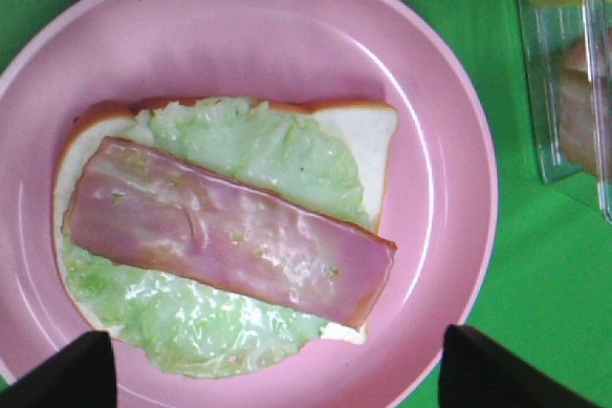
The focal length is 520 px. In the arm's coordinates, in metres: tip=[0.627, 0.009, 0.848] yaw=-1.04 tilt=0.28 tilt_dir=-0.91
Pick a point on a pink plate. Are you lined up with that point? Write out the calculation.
Pink plate: pixel (277, 49)
Where the gripper would land: (215, 247)
Offset right in the picture: about 0.031 m
Offset up in the picture: about 0.070 m
Picture right, in the arm's axes = (cos(yaw), sin(yaw)) = (cos(-1.04), sin(-1.04)) = (0.506, -0.862)
Picture up, in the arm's axes = (-sin(yaw), cos(yaw)) = (0.862, 0.506)
Move = offset right * picture right + offset up * picture up = 0.031 * (0.506, -0.862) + 0.070 * (0.862, 0.506) = (0.076, 0.009) m
Target = tip + move = (0.627, 0.009) + (0.076, 0.009) = (0.703, 0.018) m
Length of the move = sqrt(0.076^2 + 0.009^2) = 0.077 m
Lined up (within 0.02 m)? 0.077 >= 0.02, so no
